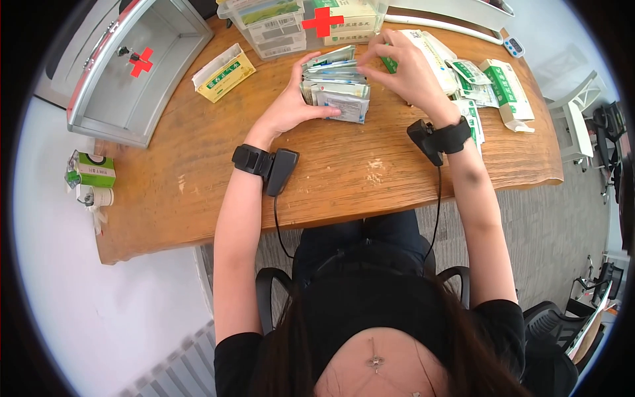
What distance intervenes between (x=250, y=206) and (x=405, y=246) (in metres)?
0.405

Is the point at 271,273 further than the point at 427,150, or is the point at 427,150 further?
the point at 271,273

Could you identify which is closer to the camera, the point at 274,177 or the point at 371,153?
the point at 274,177

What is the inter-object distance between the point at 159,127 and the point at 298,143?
1.215 feet

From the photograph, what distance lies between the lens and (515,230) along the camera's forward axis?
905mm

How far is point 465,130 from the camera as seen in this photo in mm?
196

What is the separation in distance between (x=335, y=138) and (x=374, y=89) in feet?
0.378

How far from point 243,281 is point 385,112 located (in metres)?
0.340

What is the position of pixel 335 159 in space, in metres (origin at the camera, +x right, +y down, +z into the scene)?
(0.014, -0.068, 0.310)

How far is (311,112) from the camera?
0.254m

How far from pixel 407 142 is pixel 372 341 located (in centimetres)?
28.6

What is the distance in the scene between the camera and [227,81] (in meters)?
0.293

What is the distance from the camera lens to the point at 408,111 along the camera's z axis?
29.8 centimetres

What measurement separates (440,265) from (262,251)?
1023mm

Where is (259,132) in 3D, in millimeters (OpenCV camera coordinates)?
(-87, -92, 244)

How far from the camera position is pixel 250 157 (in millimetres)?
246

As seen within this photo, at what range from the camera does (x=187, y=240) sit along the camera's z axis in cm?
33.8

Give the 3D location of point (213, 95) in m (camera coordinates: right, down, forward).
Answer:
(-0.213, -0.203, 0.301)

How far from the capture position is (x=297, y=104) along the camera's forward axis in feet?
0.812

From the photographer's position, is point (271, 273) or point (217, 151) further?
point (271, 273)

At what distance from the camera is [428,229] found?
1.004 metres

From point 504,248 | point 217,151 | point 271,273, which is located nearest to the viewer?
point 504,248

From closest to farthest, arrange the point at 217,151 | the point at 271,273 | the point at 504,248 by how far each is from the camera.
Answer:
1. the point at 504,248
2. the point at 217,151
3. the point at 271,273
